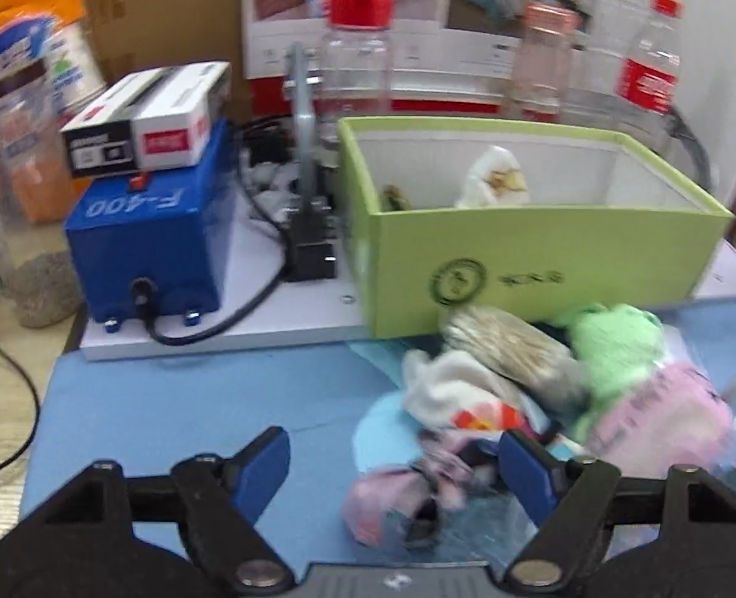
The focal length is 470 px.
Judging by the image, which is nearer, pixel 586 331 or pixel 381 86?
pixel 586 331

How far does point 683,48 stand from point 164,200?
0.600m

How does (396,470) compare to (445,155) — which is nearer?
(396,470)

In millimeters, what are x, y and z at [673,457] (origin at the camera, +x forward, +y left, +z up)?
(141, -113, -58)

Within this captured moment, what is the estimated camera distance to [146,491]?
0.085 meters

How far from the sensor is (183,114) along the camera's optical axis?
0.875ft

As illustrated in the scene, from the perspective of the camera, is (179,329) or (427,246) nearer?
(427,246)

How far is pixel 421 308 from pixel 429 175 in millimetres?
156

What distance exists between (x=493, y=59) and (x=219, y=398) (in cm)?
45.3

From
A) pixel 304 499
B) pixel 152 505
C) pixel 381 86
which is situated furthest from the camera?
pixel 381 86

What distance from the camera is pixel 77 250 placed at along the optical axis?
9.98 inches

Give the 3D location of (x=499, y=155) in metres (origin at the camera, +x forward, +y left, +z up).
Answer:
(0.300, -0.087, 0.098)

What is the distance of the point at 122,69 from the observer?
406 millimetres

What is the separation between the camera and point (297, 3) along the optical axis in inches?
15.39

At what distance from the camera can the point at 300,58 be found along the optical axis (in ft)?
1.167

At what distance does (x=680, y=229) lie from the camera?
0.885ft

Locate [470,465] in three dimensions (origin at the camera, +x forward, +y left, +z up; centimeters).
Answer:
(18.5, -4.2, -6.9)

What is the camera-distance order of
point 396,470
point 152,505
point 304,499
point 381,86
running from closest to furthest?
point 152,505, point 396,470, point 304,499, point 381,86

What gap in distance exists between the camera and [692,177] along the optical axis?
1.547 feet

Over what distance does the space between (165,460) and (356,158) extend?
212 millimetres

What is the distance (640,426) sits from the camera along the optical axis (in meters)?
0.153

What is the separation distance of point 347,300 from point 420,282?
7.1 centimetres

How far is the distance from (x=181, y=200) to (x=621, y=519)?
268 millimetres
